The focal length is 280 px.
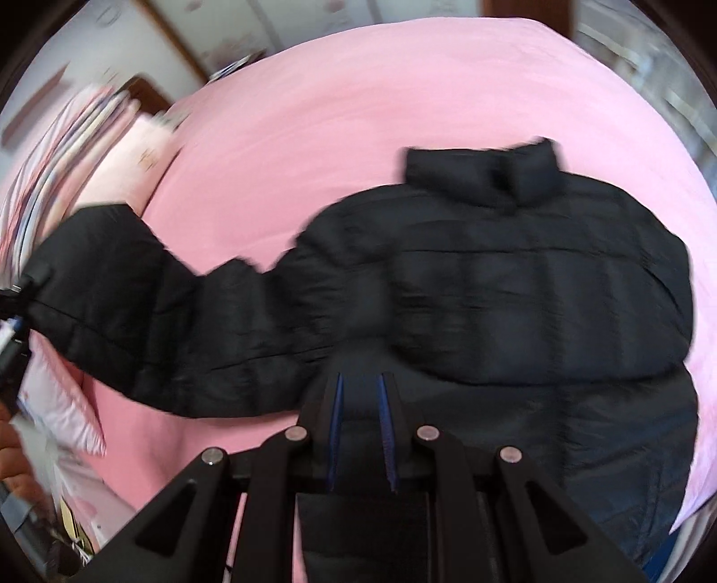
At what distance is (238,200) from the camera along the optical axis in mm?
432

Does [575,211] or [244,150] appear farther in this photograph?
[244,150]

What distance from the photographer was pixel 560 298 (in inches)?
7.41

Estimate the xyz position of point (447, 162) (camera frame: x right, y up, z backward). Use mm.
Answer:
(97, 161, -266)

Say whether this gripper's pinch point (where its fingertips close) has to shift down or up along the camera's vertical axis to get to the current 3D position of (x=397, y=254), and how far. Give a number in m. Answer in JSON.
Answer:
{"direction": "up", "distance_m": 0.081}

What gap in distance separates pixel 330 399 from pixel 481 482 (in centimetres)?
6.0

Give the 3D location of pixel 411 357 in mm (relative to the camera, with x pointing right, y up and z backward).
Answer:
(42, -42, -221)

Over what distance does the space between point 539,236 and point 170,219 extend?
68.8 cm

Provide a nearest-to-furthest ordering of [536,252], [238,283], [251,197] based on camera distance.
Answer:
[536,252] < [238,283] < [251,197]

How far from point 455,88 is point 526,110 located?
0.15 metres

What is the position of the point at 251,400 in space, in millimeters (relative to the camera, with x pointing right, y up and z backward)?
(-106, -92, -243)

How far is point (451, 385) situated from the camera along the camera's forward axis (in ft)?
0.68

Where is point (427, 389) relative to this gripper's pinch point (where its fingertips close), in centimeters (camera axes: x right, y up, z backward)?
(5.4, -3.1, -8.2)

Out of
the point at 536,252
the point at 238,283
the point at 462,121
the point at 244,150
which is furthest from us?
the point at 244,150

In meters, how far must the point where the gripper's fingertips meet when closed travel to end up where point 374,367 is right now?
0.11

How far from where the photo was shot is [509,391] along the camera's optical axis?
0.19 m

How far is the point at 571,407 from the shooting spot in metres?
0.17

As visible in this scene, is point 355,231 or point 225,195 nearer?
point 355,231

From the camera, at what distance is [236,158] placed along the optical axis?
49.3 cm

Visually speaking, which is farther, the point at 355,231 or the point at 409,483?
the point at 355,231

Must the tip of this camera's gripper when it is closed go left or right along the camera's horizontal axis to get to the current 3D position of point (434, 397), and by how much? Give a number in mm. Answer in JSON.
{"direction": "right", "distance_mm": 59}

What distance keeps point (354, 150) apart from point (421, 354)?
336 millimetres

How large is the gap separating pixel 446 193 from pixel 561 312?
0.565ft

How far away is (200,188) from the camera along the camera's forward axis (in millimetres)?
503

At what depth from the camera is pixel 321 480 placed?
62 millimetres

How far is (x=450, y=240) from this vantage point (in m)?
0.23

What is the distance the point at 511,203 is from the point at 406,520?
1.069 feet
